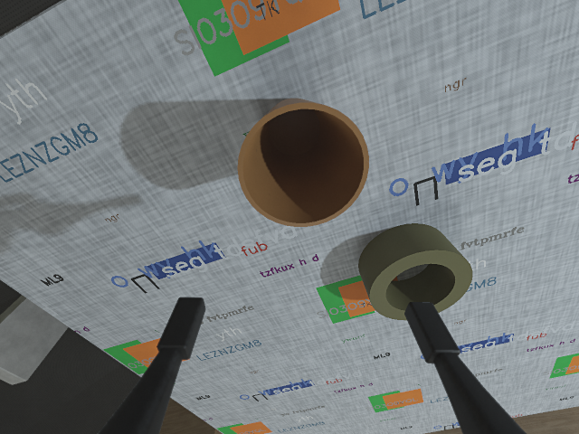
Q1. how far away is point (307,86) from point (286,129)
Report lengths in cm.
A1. 3.9 cm.

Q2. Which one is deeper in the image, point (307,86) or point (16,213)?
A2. Point (16,213).

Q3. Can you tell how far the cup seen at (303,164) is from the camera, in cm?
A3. 22.5 cm.

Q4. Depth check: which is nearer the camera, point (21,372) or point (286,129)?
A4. Point (286,129).

